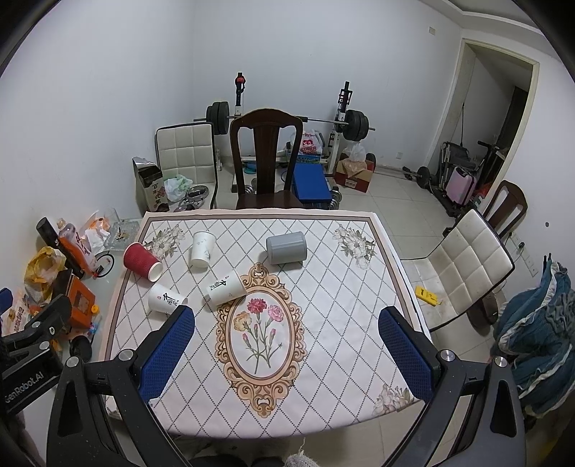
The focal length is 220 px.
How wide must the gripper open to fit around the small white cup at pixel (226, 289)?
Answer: 0.057 metres or so.
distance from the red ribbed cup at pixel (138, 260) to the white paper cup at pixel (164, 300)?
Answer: 0.157 metres
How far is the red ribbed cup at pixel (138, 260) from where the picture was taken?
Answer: 0.515 metres or so.
